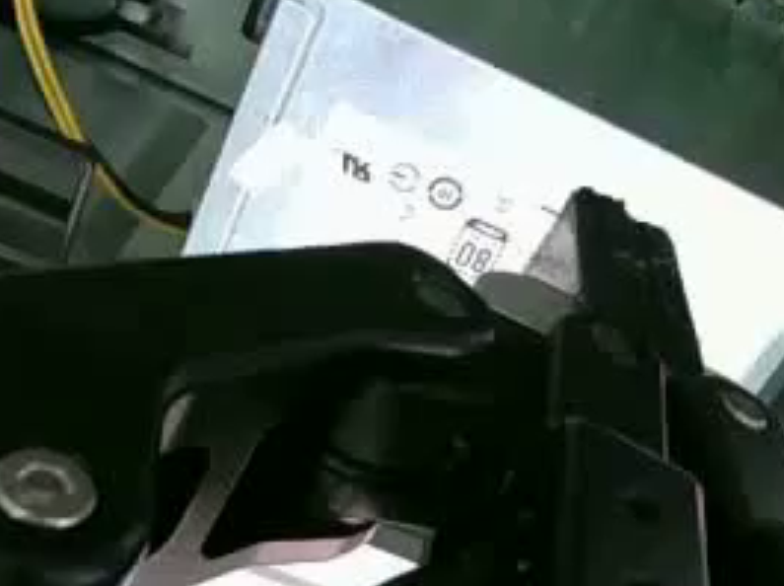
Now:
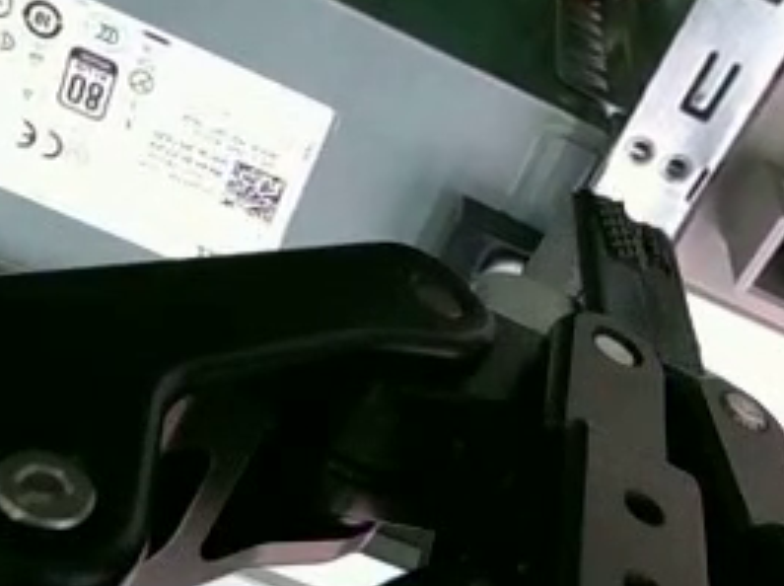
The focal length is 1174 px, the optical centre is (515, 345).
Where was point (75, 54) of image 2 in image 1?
[470, 224]
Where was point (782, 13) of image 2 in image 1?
out of view
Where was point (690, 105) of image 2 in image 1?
out of view
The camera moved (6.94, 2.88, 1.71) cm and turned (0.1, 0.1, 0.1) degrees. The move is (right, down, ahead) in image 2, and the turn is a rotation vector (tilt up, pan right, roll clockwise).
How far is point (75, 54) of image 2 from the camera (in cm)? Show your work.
Same point in image 1: (470, 224)
Lens distortion: small
Without the rotation = (470, 224) rotated by (-0.1, -0.1, -0.1) degrees = (468, 226)
Disparity in x = 468 - 75 = 393 px
Pixels from centre = 468 - 515 = -47 px
Depth = (focal length * move right - pixels from centre * move ahead) / disparity = (1174 * 6.94 - (-47) * 1.71) / 393 = (8147.56 - (-80.37)) / 393 = 8227.93 / 393 = 20.9 cm
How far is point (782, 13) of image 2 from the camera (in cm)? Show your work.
Same point in image 1: out of view, so can't triangulate
Depth by eye ≈ 18.5 cm
